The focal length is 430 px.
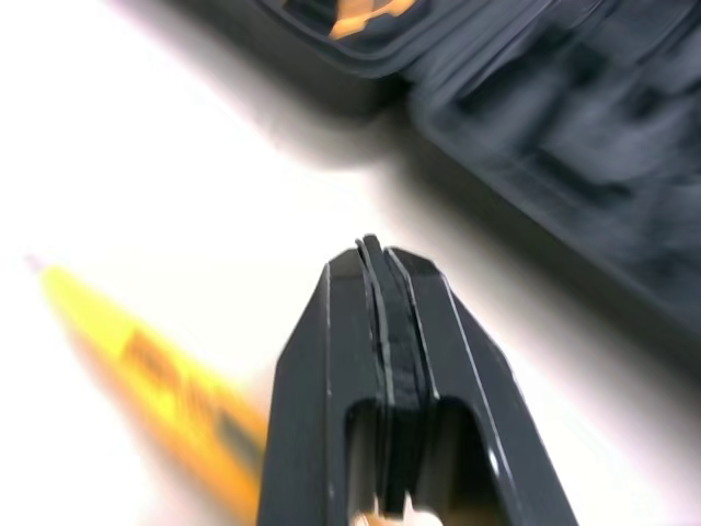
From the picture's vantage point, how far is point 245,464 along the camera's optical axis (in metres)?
0.091

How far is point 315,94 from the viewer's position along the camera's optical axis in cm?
14.5

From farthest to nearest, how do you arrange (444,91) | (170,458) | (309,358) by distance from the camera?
(444,91)
(170,458)
(309,358)

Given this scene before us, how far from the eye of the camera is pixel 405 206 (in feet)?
0.424

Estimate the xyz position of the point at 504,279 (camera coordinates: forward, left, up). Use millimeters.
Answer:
(121, -44, -6)

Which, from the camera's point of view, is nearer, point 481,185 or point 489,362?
point 489,362

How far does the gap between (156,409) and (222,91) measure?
106 mm

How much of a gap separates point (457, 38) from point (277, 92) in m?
0.064

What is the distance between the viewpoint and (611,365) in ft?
0.364

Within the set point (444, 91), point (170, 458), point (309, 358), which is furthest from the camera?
point (444, 91)

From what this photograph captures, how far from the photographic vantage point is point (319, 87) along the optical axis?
0.142 meters

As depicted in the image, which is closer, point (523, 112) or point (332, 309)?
point (332, 309)

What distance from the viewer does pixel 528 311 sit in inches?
4.59

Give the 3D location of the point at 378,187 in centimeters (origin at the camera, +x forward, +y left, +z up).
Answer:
(13.2, -0.9, 2.2)

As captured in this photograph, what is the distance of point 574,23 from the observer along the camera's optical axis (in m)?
0.160

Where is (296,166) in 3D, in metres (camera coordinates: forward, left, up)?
(0.134, 0.017, 0.030)

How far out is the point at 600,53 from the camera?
0.156 m

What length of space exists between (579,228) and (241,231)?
0.095 m

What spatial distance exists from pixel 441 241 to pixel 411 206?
14 mm

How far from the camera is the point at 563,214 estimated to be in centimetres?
11.8

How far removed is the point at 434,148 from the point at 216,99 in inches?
3.01

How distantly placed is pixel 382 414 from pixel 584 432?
0.072 metres
